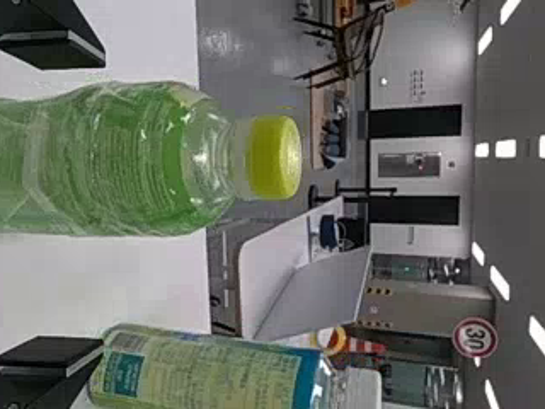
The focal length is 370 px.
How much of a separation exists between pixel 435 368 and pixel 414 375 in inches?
24.20

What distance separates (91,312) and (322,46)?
198.52 inches

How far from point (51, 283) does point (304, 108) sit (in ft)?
13.396

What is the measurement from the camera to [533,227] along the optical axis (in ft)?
16.249

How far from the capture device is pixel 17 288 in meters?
0.198

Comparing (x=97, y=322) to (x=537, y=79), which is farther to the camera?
(x=537, y=79)

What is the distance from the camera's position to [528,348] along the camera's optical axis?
4.994 metres

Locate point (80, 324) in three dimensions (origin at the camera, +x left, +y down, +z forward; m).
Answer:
(0.122, 0.077, 0.237)

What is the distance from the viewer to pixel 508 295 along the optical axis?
239.34 inches

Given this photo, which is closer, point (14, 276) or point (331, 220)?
point (14, 276)

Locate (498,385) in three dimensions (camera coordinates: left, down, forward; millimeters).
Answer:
(-4044, 3259, 6443)

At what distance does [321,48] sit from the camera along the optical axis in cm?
469.1

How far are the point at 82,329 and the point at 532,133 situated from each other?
6.262 meters

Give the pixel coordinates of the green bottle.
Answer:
(104, 161)

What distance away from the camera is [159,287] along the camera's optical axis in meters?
0.313

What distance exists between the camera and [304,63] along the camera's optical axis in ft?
13.391

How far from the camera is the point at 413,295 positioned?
24.708ft

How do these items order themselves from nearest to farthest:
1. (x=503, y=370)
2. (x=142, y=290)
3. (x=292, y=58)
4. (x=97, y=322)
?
(x=97, y=322) → (x=142, y=290) → (x=292, y=58) → (x=503, y=370)
